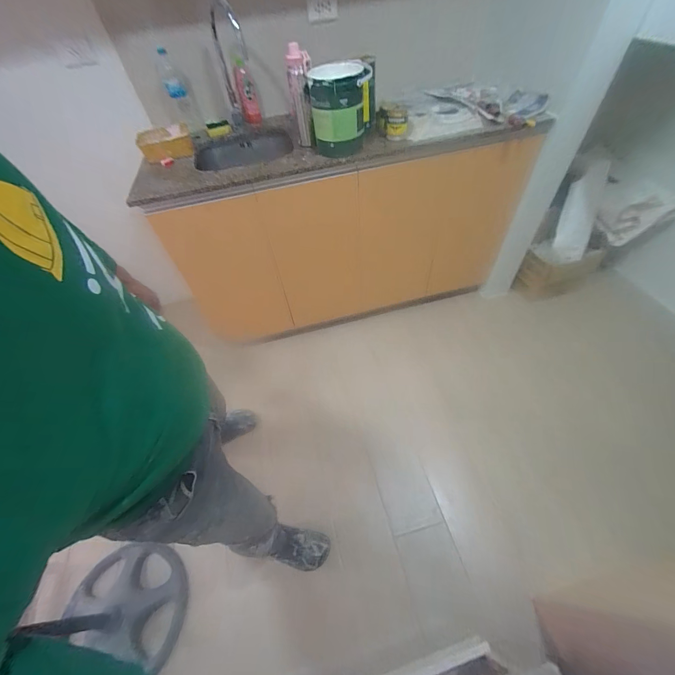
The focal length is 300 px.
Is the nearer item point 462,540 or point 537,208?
point 462,540

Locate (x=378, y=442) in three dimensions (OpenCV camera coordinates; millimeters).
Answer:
(190, 484, 1377)

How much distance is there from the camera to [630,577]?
0.872 m

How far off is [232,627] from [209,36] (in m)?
1.935

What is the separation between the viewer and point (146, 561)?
41.58 inches

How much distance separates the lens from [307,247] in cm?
129.1

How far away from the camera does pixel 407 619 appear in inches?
35.98

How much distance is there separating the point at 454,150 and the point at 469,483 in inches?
49.11

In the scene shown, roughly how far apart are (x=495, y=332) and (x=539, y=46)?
3.997 feet

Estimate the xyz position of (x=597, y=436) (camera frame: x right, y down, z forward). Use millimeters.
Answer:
(992, 378, 1142)

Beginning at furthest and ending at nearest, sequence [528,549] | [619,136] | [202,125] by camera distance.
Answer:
[619,136]
[202,125]
[528,549]

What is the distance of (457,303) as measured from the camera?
5.604ft

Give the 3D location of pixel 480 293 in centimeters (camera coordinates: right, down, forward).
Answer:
(81.6, -25.1, 170.7)

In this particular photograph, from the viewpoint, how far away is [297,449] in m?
1.392

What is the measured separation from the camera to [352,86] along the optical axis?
33.91 inches

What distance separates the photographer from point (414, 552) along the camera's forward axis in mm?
1062

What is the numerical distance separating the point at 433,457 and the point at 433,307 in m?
0.827

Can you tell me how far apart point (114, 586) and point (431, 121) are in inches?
74.59

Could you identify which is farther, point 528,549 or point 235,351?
point 235,351

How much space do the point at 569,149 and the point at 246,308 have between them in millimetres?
1511

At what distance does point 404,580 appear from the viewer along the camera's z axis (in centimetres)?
100.3

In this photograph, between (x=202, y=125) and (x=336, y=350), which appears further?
(x=336, y=350)

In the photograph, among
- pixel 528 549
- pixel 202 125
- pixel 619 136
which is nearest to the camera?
pixel 528 549
